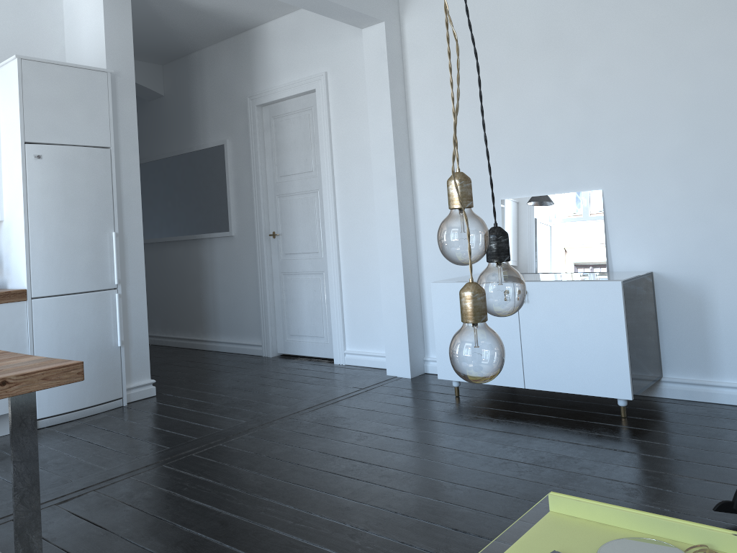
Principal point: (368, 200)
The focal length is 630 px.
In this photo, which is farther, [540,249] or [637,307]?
[637,307]

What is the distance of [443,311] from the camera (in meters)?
4.00

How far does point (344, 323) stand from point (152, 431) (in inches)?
75.8

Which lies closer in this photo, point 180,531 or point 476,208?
point 180,531

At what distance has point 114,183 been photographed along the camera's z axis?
449cm

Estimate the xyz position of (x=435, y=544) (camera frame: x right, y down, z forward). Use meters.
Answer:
(0.23, 1.17, 2.15)

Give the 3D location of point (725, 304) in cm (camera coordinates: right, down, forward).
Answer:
(196, 57, 348)

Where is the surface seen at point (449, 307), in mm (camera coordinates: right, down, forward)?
(508, 666, 3975)

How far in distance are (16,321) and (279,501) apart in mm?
2299

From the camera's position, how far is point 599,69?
3.92 m

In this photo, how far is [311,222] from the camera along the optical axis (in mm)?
5622

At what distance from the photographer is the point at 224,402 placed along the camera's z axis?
4.32 metres

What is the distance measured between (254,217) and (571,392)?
346 centimetres

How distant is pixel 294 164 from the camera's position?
5.75 metres

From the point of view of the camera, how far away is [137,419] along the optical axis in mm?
4030

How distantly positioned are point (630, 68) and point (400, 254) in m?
1.99

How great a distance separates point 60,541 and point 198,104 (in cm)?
483

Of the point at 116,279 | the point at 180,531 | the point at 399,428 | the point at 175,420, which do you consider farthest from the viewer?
the point at 116,279

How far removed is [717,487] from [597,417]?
3.18 ft

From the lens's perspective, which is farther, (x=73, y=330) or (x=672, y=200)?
(x=73, y=330)

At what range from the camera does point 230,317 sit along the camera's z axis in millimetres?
6278

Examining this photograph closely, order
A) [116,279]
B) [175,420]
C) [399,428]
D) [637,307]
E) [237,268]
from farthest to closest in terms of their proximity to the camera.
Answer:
[637,307] > [237,268] > [116,279] > [175,420] > [399,428]

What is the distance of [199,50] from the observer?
6.59 m
